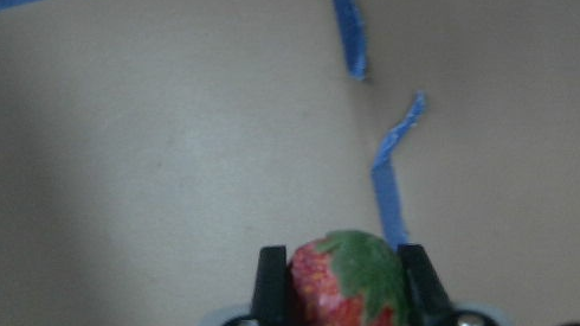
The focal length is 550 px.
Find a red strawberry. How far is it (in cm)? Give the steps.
Pixel: (349, 311)
Endpoints: (291, 299), (405, 295)
Span in pixels = √((405 - 291)² + (299 - 295)²) = 114 px
Actual span ≈ 2.8 cm
Depth = focal length · actual span / span in pixels = 550 · 2.8 / 114 = 13.5 cm
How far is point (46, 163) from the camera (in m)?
0.234
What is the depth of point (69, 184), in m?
0.235
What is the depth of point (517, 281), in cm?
22.9
